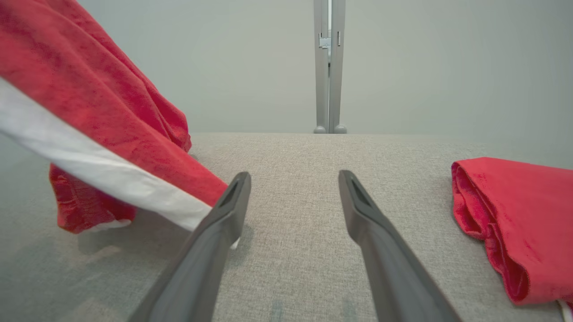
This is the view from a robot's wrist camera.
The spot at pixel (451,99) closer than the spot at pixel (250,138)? No.
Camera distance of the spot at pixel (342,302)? Somewhere near 0.154 m.
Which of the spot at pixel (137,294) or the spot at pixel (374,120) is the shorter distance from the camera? The spot at pixel (137,294) is in front.
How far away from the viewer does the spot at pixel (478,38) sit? 0.517 m.
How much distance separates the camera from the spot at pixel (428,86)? Roughly 0.600 m.
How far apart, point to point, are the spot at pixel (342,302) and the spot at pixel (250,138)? 0.303 m
